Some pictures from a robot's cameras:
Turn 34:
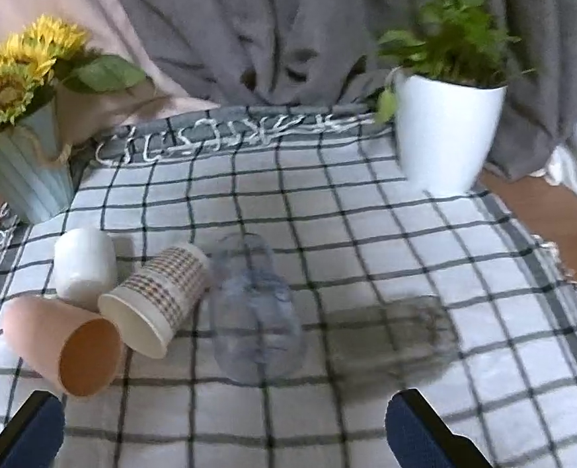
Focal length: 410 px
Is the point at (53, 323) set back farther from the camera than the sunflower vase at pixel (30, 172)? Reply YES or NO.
NO
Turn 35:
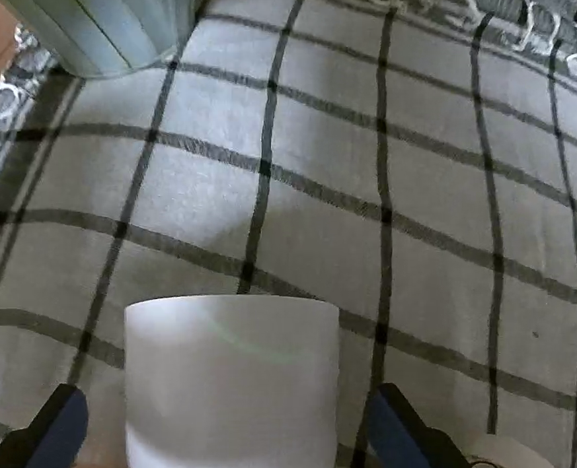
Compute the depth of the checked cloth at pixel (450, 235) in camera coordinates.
about 17.9 centimetres
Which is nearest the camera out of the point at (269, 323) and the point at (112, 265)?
the point at (269, 323)
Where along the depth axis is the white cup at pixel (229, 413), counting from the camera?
about 9.2 centimetres
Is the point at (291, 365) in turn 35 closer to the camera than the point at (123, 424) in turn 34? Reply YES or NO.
YES
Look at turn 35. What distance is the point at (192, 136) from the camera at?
about 19.4 centimetres
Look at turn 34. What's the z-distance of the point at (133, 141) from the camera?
about 58.4 centimetres
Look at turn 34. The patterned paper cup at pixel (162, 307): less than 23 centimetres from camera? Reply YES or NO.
NO
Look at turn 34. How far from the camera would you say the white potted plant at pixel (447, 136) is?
about 43.3 centimetres
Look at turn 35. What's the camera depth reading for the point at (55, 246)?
about 16.6 centimetres
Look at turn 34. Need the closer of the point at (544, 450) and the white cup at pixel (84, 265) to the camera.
the point at (544, 450)
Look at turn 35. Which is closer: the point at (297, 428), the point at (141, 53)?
the point at (297, 428)
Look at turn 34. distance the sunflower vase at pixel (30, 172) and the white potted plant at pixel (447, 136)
about 50.5 centimetres
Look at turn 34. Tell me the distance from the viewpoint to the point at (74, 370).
about 29.2 centimetres
